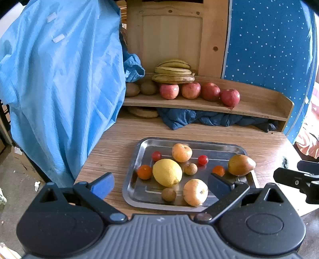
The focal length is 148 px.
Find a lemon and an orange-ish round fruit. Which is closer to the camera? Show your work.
Lemon: at (167, 172), depth ≈ 27.3 cm
Orange-ish round fruit: at (182, 152), depth ≈ 33.3 cm
Depths: 27.3 < 33.3
Closer to the camera: lemon
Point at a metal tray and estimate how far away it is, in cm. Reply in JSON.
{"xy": [139, 148], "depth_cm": 36.9}
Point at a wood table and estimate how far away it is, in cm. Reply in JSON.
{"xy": [111, 147], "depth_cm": 38.7}
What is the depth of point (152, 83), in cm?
47.4
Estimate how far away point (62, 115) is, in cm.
28.7
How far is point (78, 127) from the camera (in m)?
0.325
